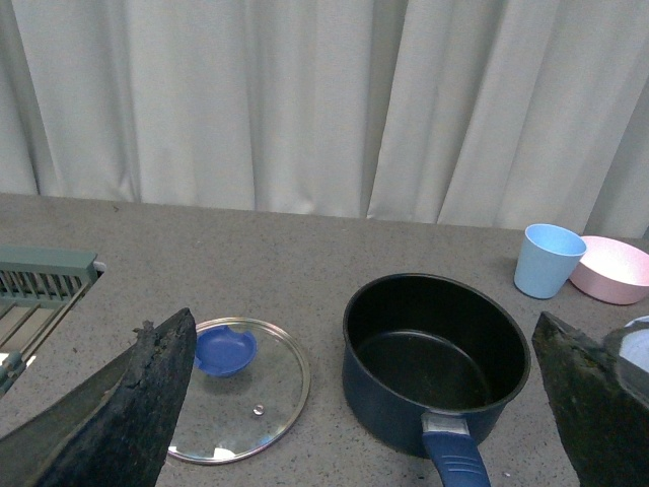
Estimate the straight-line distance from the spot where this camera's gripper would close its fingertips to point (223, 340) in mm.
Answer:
318

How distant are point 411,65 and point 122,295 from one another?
491mm

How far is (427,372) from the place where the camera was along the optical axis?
0.427 metres

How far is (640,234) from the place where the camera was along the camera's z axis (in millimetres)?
721

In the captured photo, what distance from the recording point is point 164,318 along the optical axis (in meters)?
0.483

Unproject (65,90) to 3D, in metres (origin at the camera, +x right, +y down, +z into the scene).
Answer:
(-0.391, -0.241, 0.605)

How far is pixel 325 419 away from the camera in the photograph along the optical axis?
1.250 feet

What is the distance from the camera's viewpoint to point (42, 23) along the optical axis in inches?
21.87

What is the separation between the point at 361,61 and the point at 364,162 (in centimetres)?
15.5

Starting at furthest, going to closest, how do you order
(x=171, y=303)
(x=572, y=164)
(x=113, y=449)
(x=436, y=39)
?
(x=572, y=164) → (x=436, y=39) → (x=171, y=303) → (x=113, y=449)

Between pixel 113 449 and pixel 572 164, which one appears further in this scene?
pixel 572 164

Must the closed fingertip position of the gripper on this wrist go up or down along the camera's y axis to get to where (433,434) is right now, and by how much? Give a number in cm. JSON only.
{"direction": "down", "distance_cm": 11.6}

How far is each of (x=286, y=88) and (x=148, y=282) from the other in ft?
1.113

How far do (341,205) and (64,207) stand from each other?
47.5cm

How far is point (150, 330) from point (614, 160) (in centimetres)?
78.8

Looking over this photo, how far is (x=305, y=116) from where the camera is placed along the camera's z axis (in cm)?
61.9

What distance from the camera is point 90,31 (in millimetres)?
571

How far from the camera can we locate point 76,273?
0.561 m

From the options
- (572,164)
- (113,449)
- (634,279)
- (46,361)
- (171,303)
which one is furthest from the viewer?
(572,164)

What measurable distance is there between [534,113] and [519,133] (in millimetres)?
41

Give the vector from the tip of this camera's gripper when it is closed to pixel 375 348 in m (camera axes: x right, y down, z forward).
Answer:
(0.047, 0.090, 0.347)

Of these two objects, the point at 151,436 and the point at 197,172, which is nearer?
the point at 151,436

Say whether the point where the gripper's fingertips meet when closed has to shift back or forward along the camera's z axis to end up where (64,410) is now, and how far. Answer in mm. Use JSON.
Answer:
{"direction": "back", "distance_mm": 36}

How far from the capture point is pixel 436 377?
0.422m

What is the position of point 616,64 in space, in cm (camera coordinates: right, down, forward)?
(41.1, -26.2, 56.4)

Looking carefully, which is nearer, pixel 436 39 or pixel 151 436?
pixel 151 436

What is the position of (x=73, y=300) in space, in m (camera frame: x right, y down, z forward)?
(-0.335, 0.067, 0.537)
